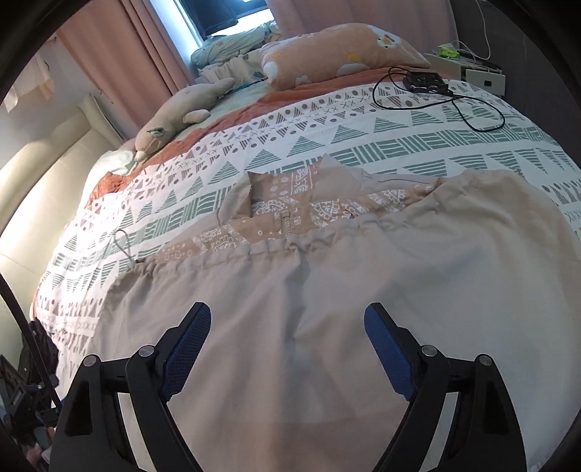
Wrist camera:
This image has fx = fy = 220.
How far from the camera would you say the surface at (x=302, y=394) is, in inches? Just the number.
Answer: 6.6
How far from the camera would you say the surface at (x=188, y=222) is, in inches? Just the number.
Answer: 16.5
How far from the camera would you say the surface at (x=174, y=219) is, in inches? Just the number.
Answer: 18.0
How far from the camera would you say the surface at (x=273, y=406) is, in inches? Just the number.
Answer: 6.5
